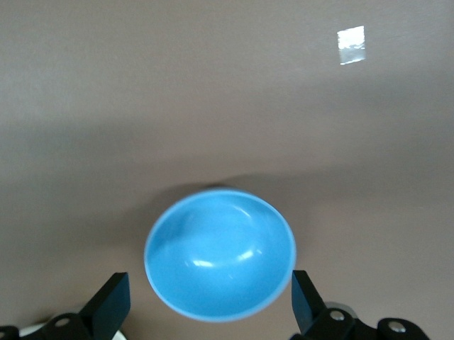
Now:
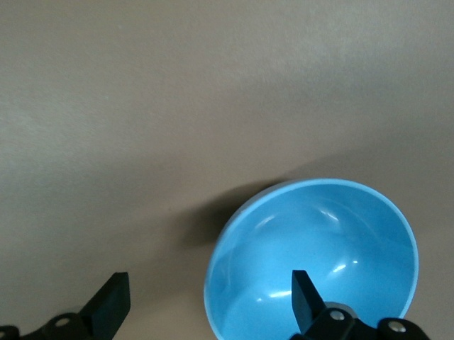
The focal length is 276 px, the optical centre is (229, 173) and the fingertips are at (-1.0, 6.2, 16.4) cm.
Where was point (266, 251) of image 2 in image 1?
[198, 229]
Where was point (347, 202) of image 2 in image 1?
[260, 211]
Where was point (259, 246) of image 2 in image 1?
[193, 225]
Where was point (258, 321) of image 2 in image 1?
[181, 277]
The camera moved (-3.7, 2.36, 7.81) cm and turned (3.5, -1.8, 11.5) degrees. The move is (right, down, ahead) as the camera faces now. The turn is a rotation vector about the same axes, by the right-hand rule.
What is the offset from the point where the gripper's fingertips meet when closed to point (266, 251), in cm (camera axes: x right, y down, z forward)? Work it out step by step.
In image 1: (198, 229)
Lens distortion: small
Without the rotation = (198, 229) rotated by (-3.5, 1.8, -11.5) degrees = (220, 251)
Disparity in x = 220 - 266 = -46 px
Pixels from centre = 220 - 229 = -9 px
Depth = (focal length · move right - pixels from centre · move ahead) / disparity = (276 · (-3.7) - (-9) · 7.81) / (-46) = (-1021.2 - (-70.29)) / (-46) = -950.91 / (-46) = 20.7 cm
Right of the camera = (x - centre x) · depth / focal length = (266 - 229) · 20.7 / 276 = 2.8 cm
Down from the camera = (y - centre y) · depth / focal length = (251 - 173) · 20.7 / 276 = 5.8 cm
Offset = (right, down, depth) - fingertips = (2.8, 5.8, 20.7) - (-1.0, 6.2, 16.4) = (3.8, -0.4, 4.3) cm
Would the fingertips close on that exact spot? no
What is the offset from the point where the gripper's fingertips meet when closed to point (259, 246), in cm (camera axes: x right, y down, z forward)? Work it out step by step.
In image 1: (193, 225)
Lens distortion: small
Without the rotation = (193, 225) rotated by (-3.5, 1.8, -11.5) degrees = (214, 248)
Disparity in x = 214 - 259 = -45 px
Pixels from centre = 214 - 229 = -15 px
Depth = (focal length · move right - pixels from centre · move ahead) / disparity = (276 · (-3.7) - (-15) · 7.81) / (-45) = (-1021.2 - (-117.15)) / (-45) = -904.05 / (-45) = 20.1 cm
Right of the camera = (x - centre x) · depth / focal length = (259 - 229) · 20.1 / 276 = 2.2 cm
Down from the camera = (y - centre y) · depth / focal length = (246 - 173) · 20.1 / 276 = 5.3 cm
Offset = (right, down, depth) - fingertips = (2.2, 5.3, 20.1) - (-1.0, 6.2, 16.4) = (3.2, -0.9, 3.7) cm
Would the fingertips close on that exact spot? no
